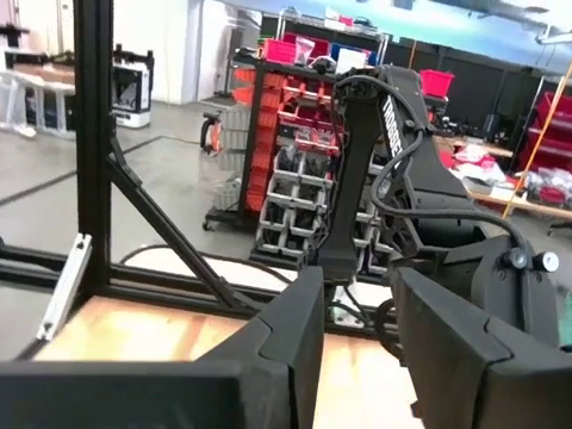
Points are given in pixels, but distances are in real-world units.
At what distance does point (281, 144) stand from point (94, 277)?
5.735 feet

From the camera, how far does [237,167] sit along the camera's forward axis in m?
2.722

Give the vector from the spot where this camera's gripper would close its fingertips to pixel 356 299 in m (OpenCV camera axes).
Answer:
(0.114, 0.141, 0.604)

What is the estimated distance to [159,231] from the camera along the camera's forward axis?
589mm

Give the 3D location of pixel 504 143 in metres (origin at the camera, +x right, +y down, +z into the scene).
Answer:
(2.471, -0.803, 4.115)

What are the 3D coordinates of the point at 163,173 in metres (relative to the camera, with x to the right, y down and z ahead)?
(-1.142, -0.387, 3.723)

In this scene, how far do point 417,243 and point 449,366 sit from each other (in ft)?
0.708

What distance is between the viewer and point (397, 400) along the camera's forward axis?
516 millimetres

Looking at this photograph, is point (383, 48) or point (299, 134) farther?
point (383, 48)

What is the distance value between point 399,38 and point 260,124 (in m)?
2.931

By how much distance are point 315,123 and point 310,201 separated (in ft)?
1.471

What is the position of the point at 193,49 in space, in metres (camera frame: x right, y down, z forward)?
(-1.266, -2.283, 5.417)

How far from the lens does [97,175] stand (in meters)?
0.562

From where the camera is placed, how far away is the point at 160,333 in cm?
57.9

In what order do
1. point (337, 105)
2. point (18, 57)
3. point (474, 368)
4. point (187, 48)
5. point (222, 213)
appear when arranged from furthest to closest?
point (187, 48) > point (18, 57) > point (222, 213) > point (337, 105) > point (474, 368)

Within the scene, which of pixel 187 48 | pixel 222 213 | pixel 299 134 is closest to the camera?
pixel 299 134

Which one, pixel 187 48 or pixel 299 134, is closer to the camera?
pixel 299 134

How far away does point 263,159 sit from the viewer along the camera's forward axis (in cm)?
250.7

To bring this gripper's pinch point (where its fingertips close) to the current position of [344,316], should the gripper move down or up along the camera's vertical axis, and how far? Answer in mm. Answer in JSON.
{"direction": "down", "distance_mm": 153}

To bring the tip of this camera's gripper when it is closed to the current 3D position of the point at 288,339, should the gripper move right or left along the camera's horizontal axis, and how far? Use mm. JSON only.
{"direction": "left", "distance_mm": 20}

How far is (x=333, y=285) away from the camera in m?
0.613

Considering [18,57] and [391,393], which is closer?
[391,393]

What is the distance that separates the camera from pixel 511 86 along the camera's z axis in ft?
13.849

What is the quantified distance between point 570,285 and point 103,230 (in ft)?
11.249

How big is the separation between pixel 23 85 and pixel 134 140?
1.119 metres

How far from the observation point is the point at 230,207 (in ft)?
9.242

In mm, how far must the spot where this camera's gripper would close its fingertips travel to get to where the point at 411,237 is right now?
188
